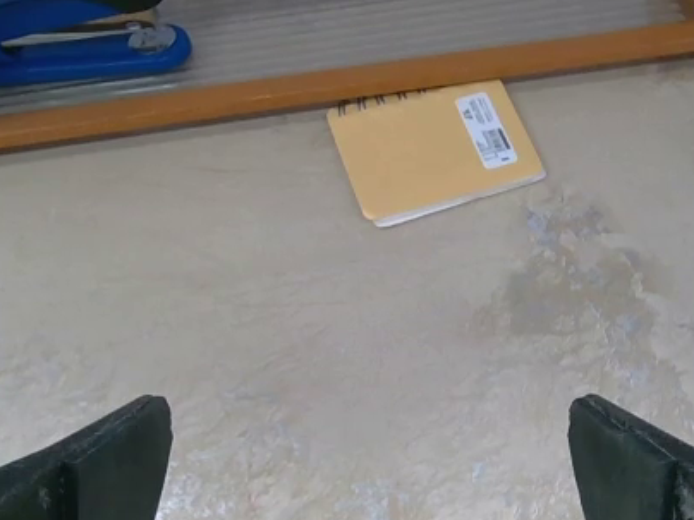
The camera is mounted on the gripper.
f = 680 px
Query: In the frame, are the gripper jaws left or right of the white label located at 487,131? Format: JSON
Result: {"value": "left"}
Query: Keeping the camera still, which direction would the blue stapler located at 16,33 have to move to be centred left-to-right in the image? Answer left or right. Format: JSON
Result: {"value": "right"}
Query: If the gripper were moved 70 cm forward, would its fingertips pass beyond the blue stapler located at 16,33? Format: JSON
Result: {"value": true}
Query: Image-space vertical direction of the white label located at 487,131 relative to the blue stapler located at 16,33: up or down? Format: JSON
Result: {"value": "down"}
